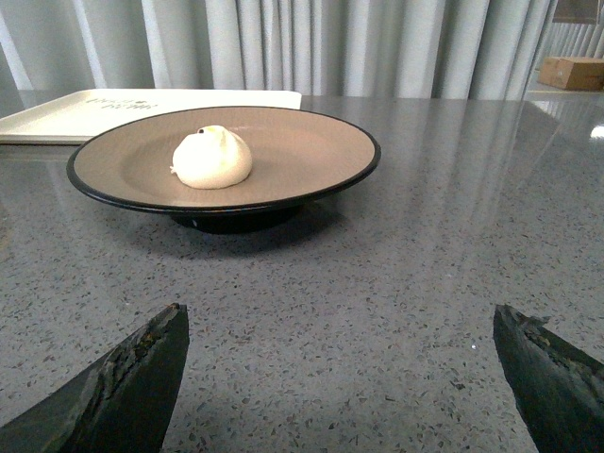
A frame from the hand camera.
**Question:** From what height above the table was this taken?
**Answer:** 5.4 inches

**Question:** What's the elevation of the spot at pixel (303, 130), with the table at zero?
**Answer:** 1.6 inches

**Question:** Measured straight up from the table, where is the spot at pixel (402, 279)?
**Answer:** 0.0 inches

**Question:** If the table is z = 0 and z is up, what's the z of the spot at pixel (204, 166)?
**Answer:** 1.7 inches

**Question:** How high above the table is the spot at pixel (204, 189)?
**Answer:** 0.9 inches

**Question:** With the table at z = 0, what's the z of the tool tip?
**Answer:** 2.6 inches

